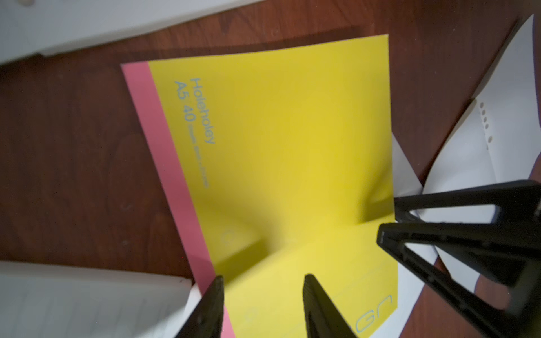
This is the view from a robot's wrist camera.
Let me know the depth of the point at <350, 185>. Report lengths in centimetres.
~13.9 cm
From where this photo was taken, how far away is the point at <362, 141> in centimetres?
~13.9 cm
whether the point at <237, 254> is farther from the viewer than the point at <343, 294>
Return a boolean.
false
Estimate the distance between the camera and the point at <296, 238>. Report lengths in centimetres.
~12.5 cm
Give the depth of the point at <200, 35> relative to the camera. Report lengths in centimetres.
~9.2 cm
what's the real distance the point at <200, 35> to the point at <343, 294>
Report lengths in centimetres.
~18.7 cm
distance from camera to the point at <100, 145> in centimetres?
~8.1 cm
